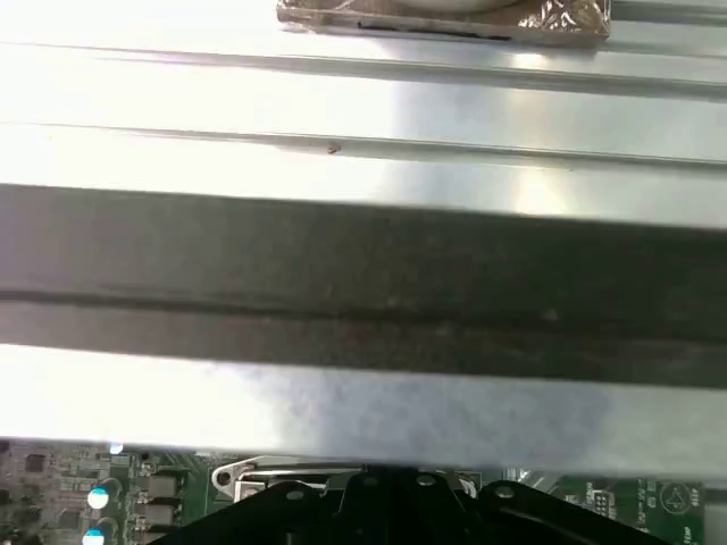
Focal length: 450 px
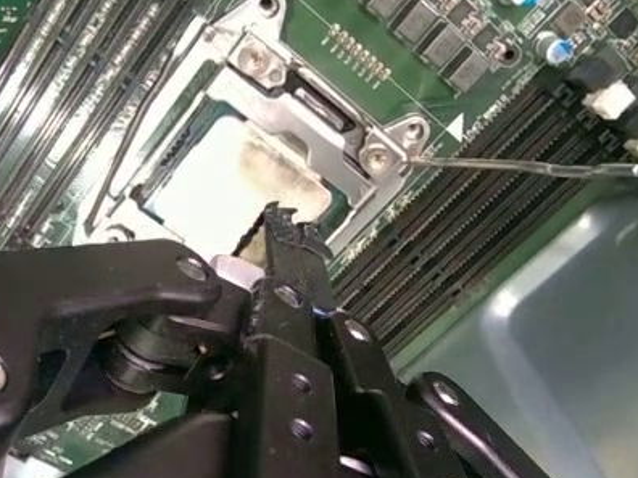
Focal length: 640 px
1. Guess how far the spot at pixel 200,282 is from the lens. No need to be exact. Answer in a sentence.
The depth is 113 millimeters.
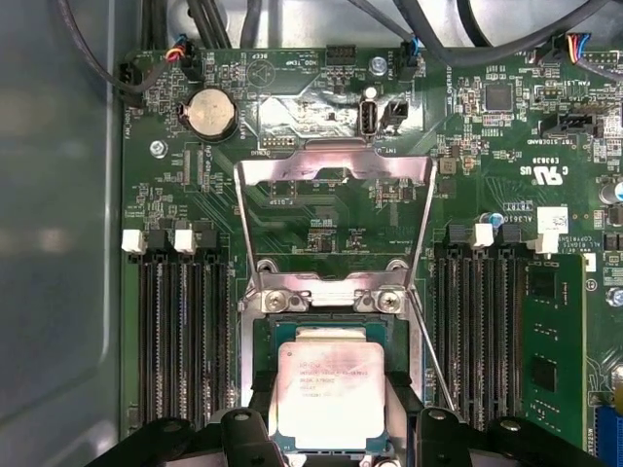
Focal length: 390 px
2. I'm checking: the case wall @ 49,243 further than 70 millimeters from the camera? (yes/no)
yes
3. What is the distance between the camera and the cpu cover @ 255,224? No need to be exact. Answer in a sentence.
That's 164 millimeters.
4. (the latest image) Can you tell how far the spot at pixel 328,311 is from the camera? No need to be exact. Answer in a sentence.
It's about 159 millimeters away.
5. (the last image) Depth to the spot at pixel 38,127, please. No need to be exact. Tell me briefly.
Around 120 millimeters.
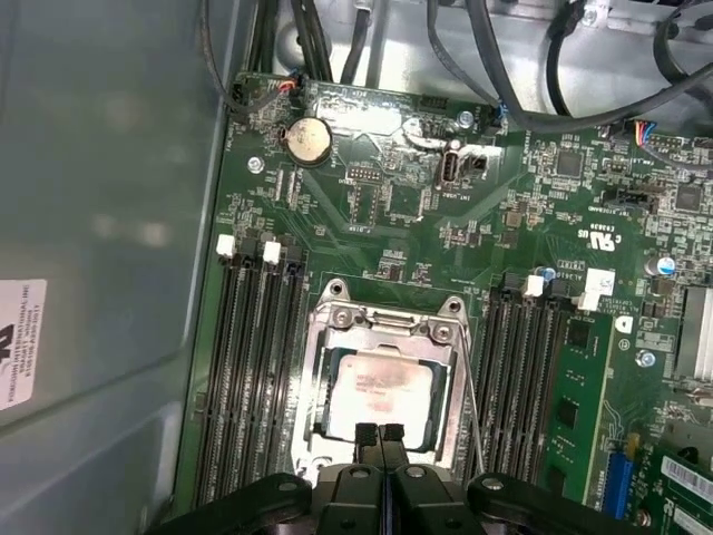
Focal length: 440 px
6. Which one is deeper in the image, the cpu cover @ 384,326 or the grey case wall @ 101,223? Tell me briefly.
Farther: the cpu cover
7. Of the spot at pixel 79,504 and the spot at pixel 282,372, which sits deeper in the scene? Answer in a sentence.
I think the spot at pixel 282,372.
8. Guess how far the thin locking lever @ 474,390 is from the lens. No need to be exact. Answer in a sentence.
It's about 204 millimeters away.
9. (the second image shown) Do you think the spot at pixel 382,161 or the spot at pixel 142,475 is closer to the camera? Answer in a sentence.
It looks like the spot at pixel 142,475 is nearer.
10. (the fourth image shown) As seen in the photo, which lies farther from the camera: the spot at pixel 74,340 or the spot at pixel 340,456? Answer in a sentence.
The spot at pixel 340,456 is the farther one.
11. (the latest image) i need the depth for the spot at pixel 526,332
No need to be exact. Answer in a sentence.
The camera is 204 millimeters from the spot at pixel 526,332.
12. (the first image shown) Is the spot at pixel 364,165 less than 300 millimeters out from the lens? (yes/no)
yes
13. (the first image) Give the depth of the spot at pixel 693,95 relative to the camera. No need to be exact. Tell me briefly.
Roughly 217 millimeters from the viewpoint.
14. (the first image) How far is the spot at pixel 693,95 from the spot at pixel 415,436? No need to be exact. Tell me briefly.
About 211 millimeters, straight-line.
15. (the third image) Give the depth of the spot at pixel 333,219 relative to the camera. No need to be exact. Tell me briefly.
Around 164 millimeters.
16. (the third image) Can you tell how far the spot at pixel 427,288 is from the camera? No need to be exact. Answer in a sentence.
It's about 162 millimeters away.
